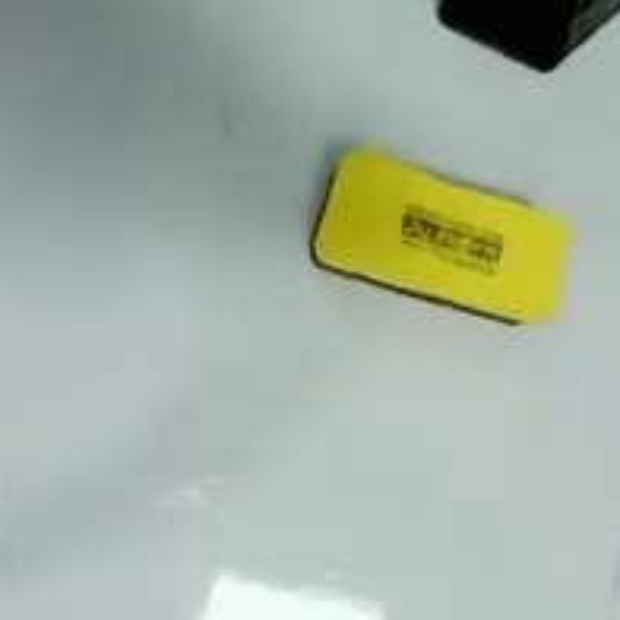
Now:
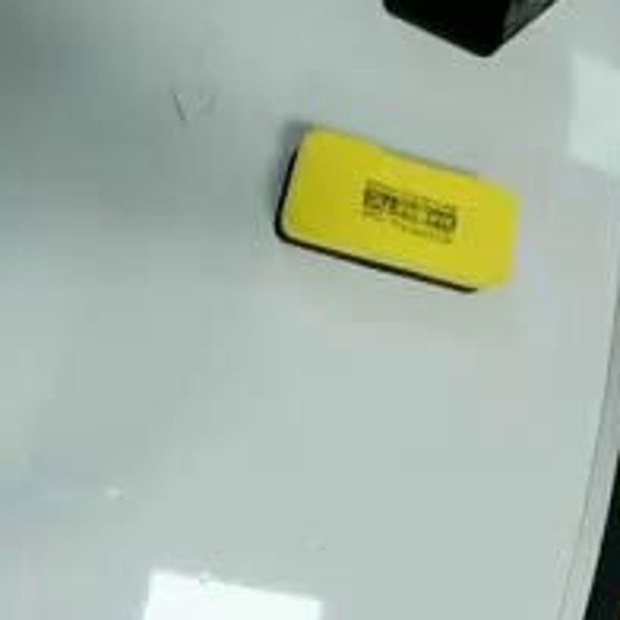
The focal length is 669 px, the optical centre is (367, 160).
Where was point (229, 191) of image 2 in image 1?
[270, 211]
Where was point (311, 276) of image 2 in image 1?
[348, 303]
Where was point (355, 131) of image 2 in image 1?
[398, 152]
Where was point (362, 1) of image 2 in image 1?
[415, 12]
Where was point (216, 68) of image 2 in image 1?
[266, 78]
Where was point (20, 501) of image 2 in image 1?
[47, 498]
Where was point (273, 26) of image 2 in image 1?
[326, 36]
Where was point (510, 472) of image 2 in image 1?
[547, 503]
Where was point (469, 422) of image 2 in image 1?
[508, 449]
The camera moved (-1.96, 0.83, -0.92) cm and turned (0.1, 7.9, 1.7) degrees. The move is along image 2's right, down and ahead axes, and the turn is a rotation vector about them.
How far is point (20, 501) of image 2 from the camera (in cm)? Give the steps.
Same point in image 1: (47, 498)
Lens distortion: too large to triangulate
Depth ≈ 22.1 cm
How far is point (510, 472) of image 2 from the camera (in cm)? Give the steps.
Same point in image 1: (547, 503)
Lens distortion: too large to triangulate
Depth ≈ 30.1 cm
